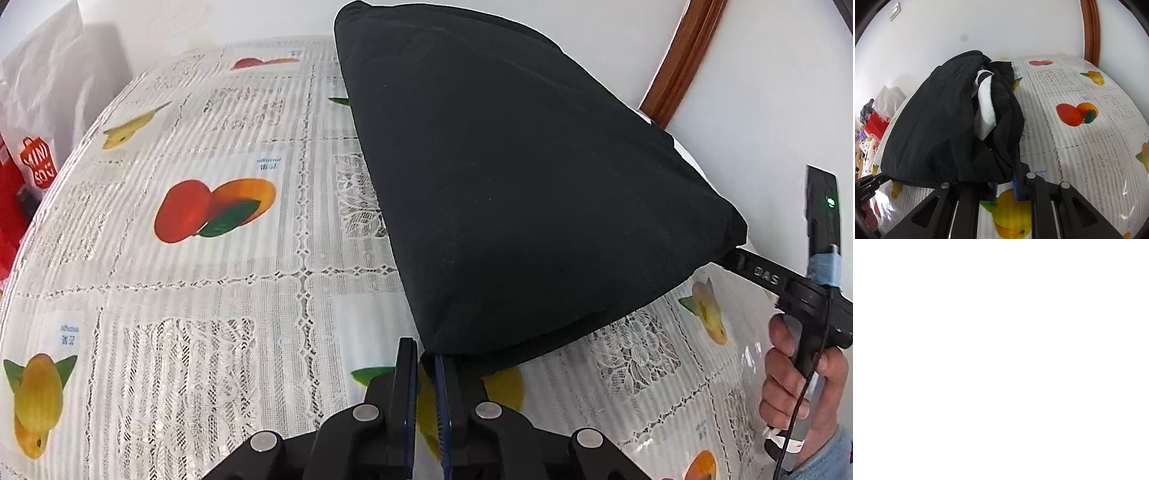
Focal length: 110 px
Query: Am I right that the spot at pixel (1015, 94) is closer to the camera than the black garment near (937, 125), or not?
Result: no
Query: Am I right that the spot at pixel (978, 162) is closer to the camera than the spot at pixel (976, 198), or not?
Result: no
Query: Am I right that the spot at pixel (952, 161) is closer to the camera than the spot at pixel (1071, 162), or not?
Result: yes
Query: Am I right that the spot at pixel (909, 103) is closer to the camera than the spot at pixel (1006, 172), or not?
Result: no
Query: what is distance between the black garment near (937, 125) and the spot at pixel (976, 198)
Measure in cm.
Result: 9.7
